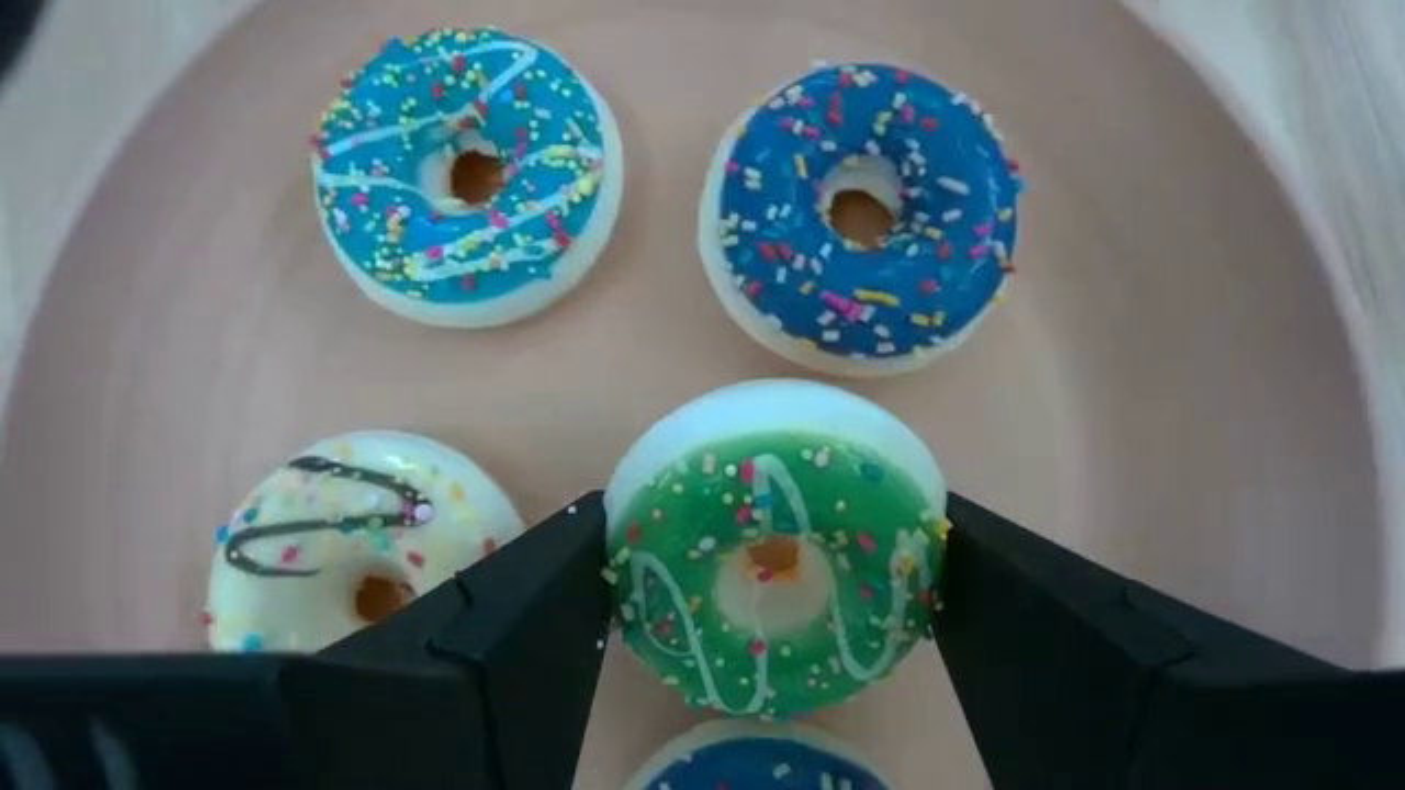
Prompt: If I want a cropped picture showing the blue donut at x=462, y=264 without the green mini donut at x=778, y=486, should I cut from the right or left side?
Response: right

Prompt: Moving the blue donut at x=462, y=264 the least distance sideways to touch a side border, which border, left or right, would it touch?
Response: left

